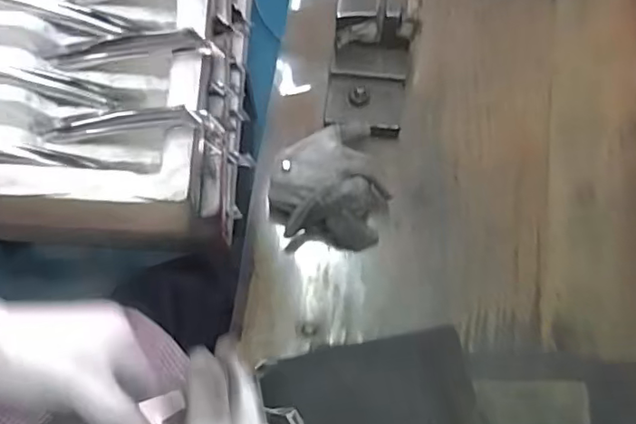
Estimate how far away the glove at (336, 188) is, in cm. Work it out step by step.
Endpoints: (340, 124), (340, 251)
True span ≈ 9.7 cm
Span in the image = 251 − 124 = 127 px
Focal length ≈ 590 px
Depth = focal length × true span ÷ span in the image = 590 × 9.7 ÷ 127 = 45.1 cm
